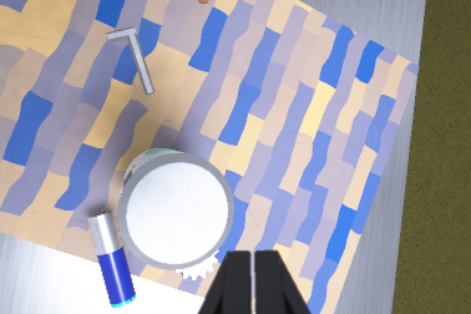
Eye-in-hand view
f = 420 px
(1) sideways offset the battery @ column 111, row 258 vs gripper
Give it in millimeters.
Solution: left by 95
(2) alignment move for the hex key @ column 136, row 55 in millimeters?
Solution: left by 84; up by 14
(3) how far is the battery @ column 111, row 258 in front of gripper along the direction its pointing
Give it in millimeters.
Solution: 159
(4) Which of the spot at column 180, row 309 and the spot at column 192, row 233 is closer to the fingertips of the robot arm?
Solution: spot at column 192, row 233
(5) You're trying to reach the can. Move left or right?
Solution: left
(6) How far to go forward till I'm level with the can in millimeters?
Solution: 82
